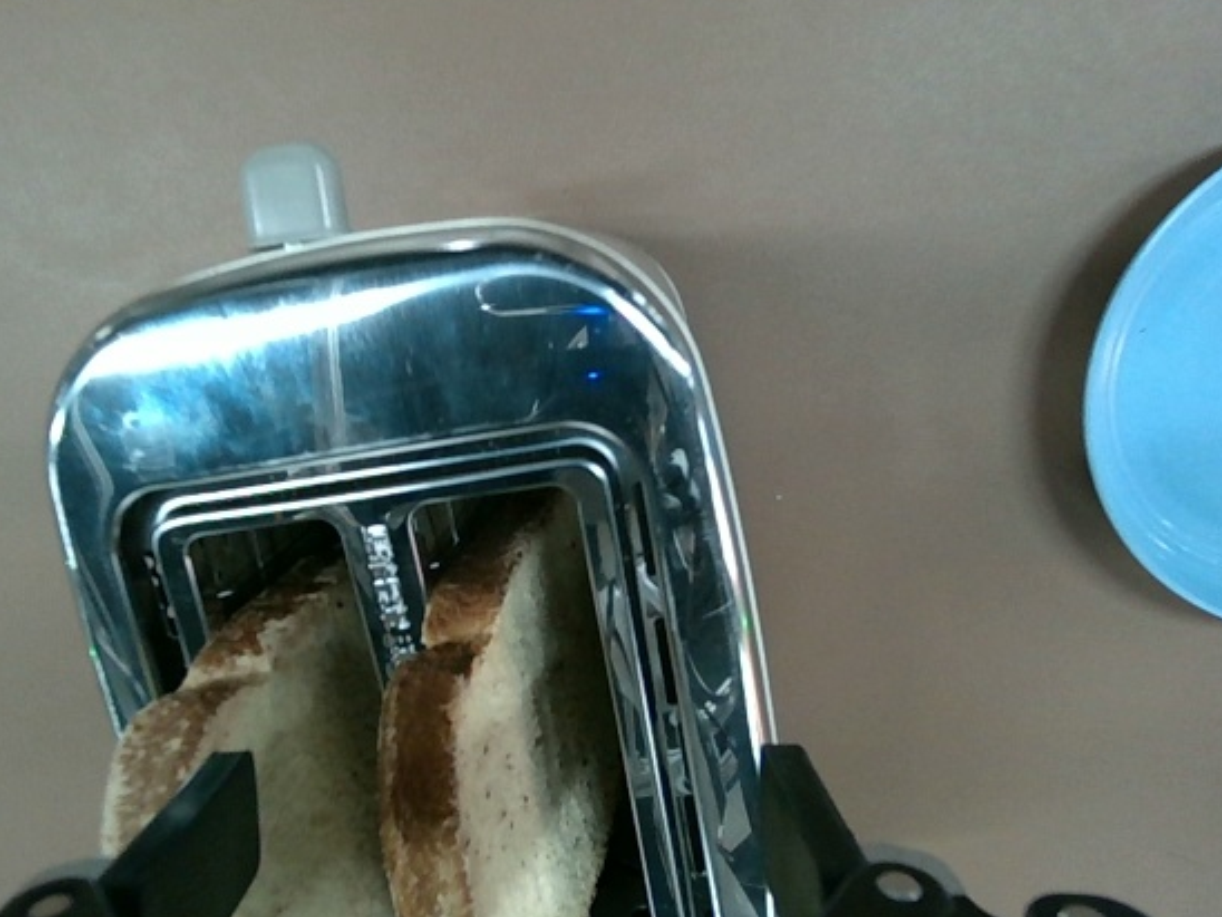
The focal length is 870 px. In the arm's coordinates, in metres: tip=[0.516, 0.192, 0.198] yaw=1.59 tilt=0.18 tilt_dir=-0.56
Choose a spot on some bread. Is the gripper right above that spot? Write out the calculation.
Bread: pixel (498, 755)
Going straight down, the gripper lands at: (523, 724)
Error right in the picture: about -0.004 m
Error up in the picture: about -0.002 m
Picture right, in the arm's axes = (cos(yaw), sin(yaw)) = (cos(1.59), sin(1.59)) = (-0.019, 1.000)
Picture up, in the arm's axes = (-sin(yaw), cos(yaw)) = (-1.000, -0.019)
Move = error right * picture right + error up * picture up = -0.004 * (-0.019, 1.000) + (-0.002) * (-1.000, -0.019) = (0.002, -0.004) m
New position = tip + move = (0.516, 0.192) + (0.002, -0.004) = (0.518, 0.188) m
Distance to move = sqrt(0.002^2 + (-0.004)^2) = 0.004 m
Lined up (within 0.02 m)? 0.004 < 0.02, so yes
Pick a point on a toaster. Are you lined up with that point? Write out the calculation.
Toaster: pixel (324, 396)
Going straight down, the gripper lands at: (523, 724)
Error right in the picture: about -0.041 m
Error up in the picture: about 0.068 m
Picture right, in the arm's axes = (cos(yaw), sin(yaw)) = (cos(1.59), sin(1.59)) = (-0.019, 1.000)
Picture up, in the arm's axes = (-sin(yaw), cos(yaw)) = (-1.000, -0.019)
Move = error right * picture right + error up * picture up = -0.041 * (-0.019, 1.000) + 0.068 * (-1.000, -0.019) = (-0.067, -0.042) m
New position = tip + move = (0.516, 0.192) + (-0.067, -0.042) = (0.449, 0.150) m
Distance to move = sqrt((-0.067)^2 + (-0.042)^2) = 0.079 m
Lined up (within 0.02 m)? 0.079 >= 0.02, so no
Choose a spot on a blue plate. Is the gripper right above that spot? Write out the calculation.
Blue plate: pixel (1180, 364)
Going straight down, the gripper lands at: (523, 724)
Error right in the picture: about 0.226 m
Error up in the picture: about 0.045 m
Picture right, in the arm's axes = (cos(yaw), sin(yaw)) = (cos(1.59), sin(1.59)) = (-0.019, 1.000)
Picture up, in the arm's axes = (-sin(yaw), cos(yaw)) = (-1.000, -0.019)
Move = error right * picture right + error up * picture up = 0.226 * (-0.019, 1.000) + 0.045 * (-1.000, -0.019) = (-0.049, 0.225) m
New position = tip + move = (0.516, 0.192) + (-0.049, 0.225) = (0.467, 0.417) m
Distance to move = sqrt((-0.049)^2 + 0.225^2) = 0.230 m
Lined up (within 0.02 m)? 0.230 >= 0.02, so no
